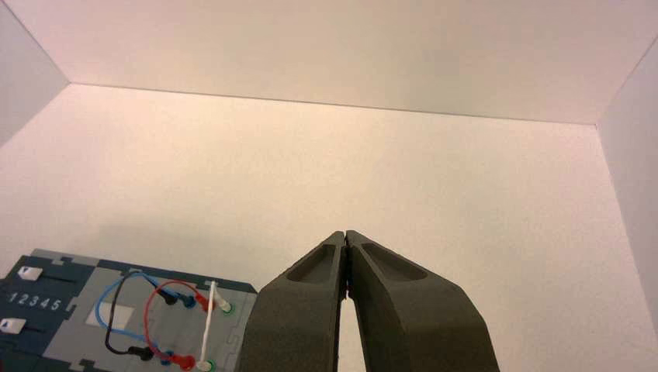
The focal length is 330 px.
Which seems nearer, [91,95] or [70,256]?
[70,256]

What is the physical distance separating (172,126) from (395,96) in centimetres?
44.0

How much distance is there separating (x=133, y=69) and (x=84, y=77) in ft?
0.521

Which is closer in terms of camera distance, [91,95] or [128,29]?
[128,29]

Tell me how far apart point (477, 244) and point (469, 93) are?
0.264 meters

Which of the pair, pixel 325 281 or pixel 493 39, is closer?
pixel 325 281

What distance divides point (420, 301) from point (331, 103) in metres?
0.603

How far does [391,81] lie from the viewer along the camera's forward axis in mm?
578

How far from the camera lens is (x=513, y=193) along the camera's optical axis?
1.633 feet

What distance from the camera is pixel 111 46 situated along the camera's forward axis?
66.4 cm

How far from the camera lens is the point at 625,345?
37.1 centimetres

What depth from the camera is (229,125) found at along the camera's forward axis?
2.119 ft

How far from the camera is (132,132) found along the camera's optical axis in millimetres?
661

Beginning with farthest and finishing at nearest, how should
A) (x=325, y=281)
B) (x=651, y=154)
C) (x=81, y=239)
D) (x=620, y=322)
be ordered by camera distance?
(x=81, y=239), (x=651, y=154), (x=620, y=322), (x=325, y=281)

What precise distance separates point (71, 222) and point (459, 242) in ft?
2.025

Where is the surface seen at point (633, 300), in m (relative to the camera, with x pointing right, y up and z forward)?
(0.375, -0.137, 0.397)

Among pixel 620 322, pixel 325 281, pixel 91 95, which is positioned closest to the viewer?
pixel 325 281

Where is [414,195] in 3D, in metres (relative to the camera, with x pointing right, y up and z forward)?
(0.141, -0.012, 0.512)

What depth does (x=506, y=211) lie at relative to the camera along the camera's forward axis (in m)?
0.482

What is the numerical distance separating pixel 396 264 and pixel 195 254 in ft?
1.475

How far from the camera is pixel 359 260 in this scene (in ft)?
0.357

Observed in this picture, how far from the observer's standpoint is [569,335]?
0.381 m

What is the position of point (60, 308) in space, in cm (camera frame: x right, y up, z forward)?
(-29.7, -13.6, 36.9)
